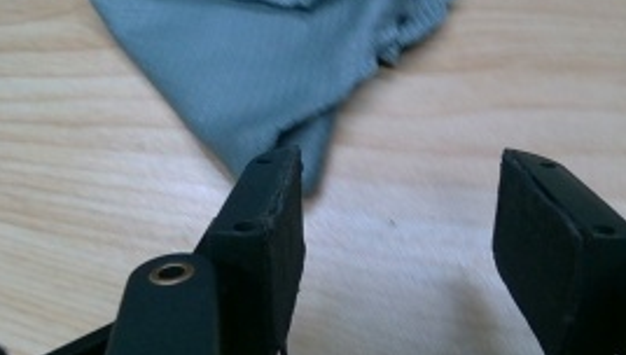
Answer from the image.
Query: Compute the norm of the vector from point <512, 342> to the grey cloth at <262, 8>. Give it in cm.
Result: 12.3
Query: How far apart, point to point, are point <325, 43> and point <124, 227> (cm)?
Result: 7.6
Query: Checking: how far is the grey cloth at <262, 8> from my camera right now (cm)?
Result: 16.5
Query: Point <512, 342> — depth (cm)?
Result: 10.9
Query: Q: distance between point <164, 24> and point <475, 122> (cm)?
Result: 10.3
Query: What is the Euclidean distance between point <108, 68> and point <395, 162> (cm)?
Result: 9.6
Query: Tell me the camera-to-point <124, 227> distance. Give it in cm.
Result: 13.5
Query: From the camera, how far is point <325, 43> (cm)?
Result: 15.2
